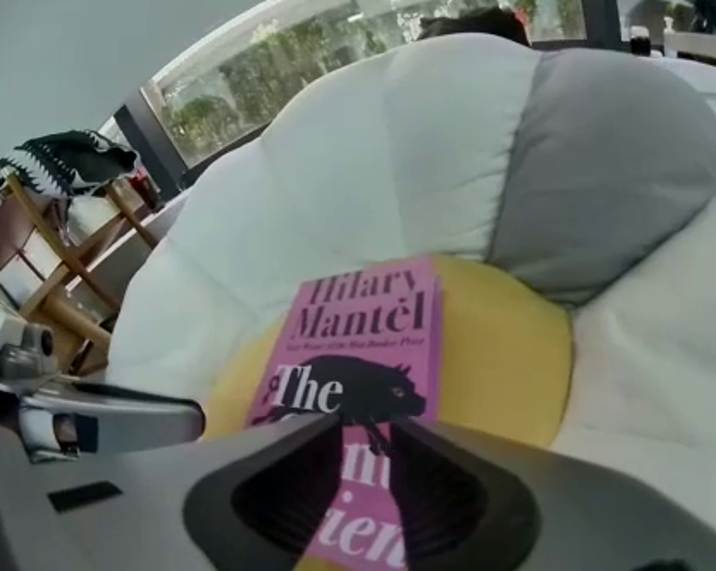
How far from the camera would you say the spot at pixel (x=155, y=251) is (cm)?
39.9cm.

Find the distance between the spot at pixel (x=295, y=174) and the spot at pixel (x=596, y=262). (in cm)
41.5cm.

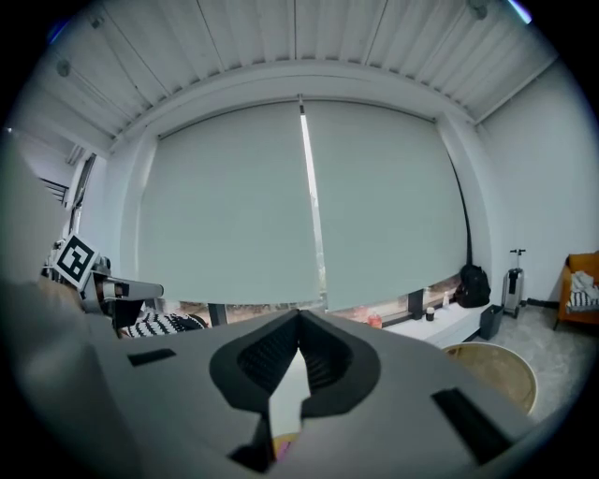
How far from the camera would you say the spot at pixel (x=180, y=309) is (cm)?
123.6cm.

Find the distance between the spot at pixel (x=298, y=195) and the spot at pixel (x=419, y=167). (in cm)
120.0cm.

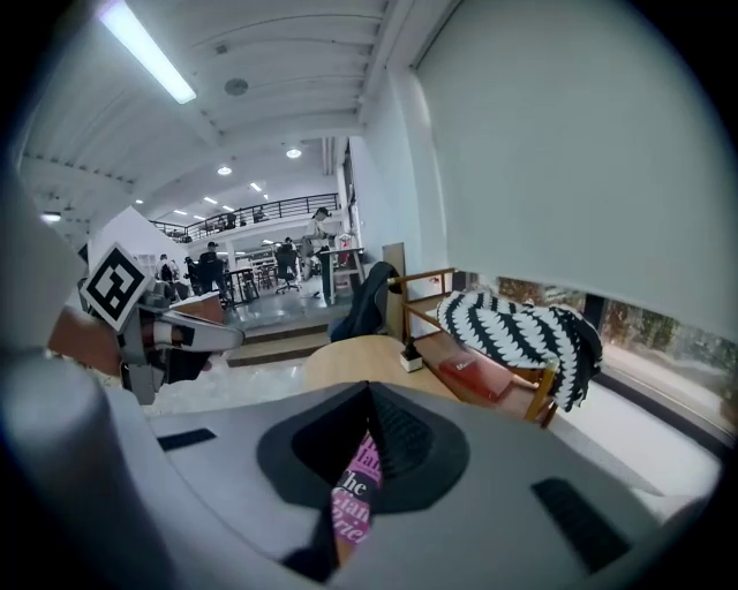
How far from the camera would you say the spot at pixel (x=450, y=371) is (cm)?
59.8cm.

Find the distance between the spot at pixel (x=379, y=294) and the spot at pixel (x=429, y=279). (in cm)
38.7cm.

